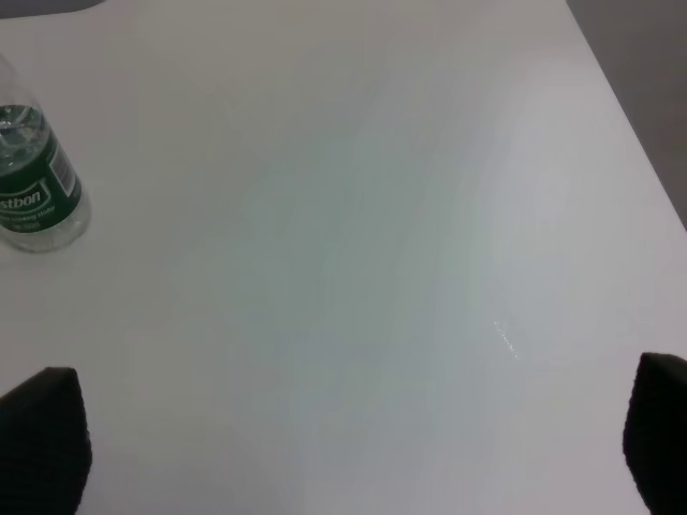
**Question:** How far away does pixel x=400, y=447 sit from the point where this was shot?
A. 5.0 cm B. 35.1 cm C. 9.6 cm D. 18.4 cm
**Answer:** B

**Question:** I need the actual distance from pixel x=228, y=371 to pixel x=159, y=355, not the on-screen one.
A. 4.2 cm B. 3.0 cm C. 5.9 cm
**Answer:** A

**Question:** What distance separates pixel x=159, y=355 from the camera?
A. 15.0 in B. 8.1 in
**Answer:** A

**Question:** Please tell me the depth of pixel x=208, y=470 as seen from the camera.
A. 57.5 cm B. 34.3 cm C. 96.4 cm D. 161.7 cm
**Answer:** B

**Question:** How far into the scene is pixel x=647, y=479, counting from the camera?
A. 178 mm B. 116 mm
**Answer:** B

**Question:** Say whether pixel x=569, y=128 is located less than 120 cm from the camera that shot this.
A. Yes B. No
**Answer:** A

